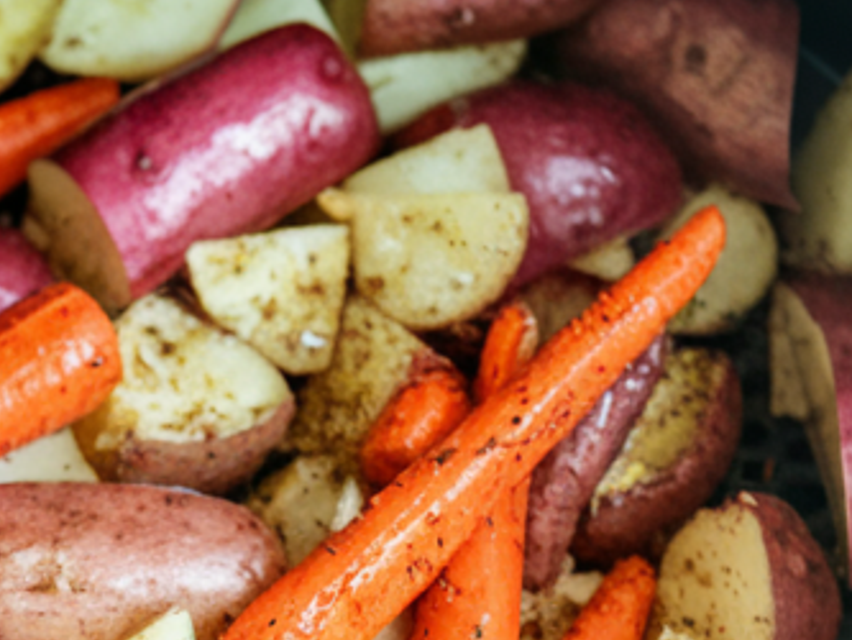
camera range to the red potato @ (200, 160) (m) = 0.318
the surface at (300, 313) z-depth (m) = 0.323
measured depth of the surface at (443, 318) (m) = 0.323
the surface at (60, 408) depth (from camera) (m) = 0.311
the surface at (16, 600) depth estimate (m) = 0.294
estimated 3D distance, the red potato @ (200, 160) to the surface at (60, 408) (m) = 0.038
